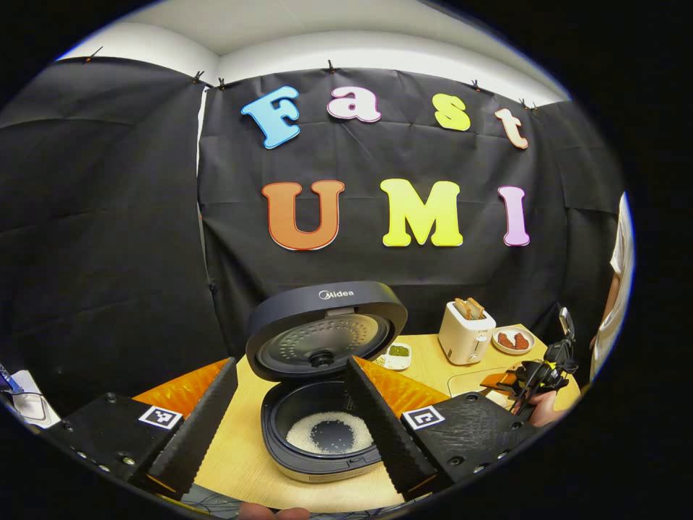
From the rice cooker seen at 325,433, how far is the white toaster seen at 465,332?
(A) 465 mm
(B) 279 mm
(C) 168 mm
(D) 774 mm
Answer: A
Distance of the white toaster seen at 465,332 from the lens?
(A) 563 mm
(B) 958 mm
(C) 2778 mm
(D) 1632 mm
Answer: A
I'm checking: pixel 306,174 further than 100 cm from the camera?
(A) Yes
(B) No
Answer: B
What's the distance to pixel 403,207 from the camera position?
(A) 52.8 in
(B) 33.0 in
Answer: B
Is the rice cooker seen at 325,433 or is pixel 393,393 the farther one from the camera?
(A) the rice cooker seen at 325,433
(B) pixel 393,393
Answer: A
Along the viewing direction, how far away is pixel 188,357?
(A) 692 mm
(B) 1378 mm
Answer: A
